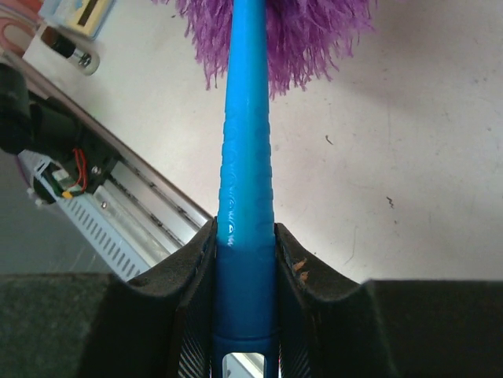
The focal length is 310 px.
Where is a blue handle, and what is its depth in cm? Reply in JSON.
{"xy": [245, 323], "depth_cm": 9.7}
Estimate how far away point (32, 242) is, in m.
0.46
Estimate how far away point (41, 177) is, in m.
0.48
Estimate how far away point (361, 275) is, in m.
0.27
